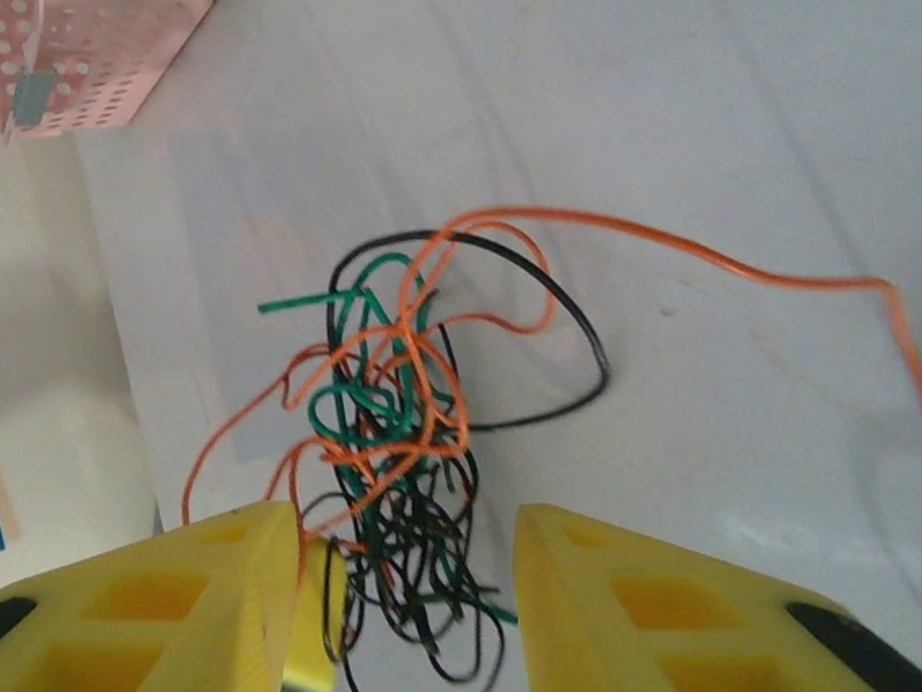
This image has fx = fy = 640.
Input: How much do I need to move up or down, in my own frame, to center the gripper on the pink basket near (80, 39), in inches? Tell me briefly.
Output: A correction of 1.9 inches up.
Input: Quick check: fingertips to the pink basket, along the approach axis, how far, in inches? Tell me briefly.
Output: 10.3 inches along the approach axis.
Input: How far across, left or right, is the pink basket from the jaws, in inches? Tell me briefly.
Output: Best guess: 6.2 inches left.
